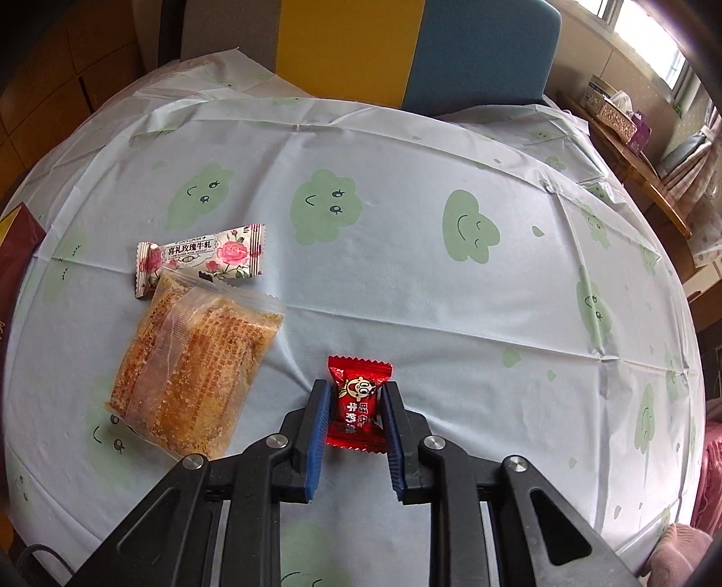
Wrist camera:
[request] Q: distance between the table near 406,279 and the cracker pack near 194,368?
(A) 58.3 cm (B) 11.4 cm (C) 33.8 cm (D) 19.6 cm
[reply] (B)
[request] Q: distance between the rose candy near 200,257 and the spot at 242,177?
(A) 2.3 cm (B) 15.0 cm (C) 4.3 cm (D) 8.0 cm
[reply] (D)
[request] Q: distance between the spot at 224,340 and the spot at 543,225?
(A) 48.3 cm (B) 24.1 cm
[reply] (B)
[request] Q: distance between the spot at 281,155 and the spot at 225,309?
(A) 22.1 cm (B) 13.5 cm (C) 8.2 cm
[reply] (B)
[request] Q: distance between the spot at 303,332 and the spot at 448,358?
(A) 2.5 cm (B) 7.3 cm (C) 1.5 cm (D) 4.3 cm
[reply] (B)
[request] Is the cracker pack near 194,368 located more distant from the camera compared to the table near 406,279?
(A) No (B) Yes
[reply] (A)
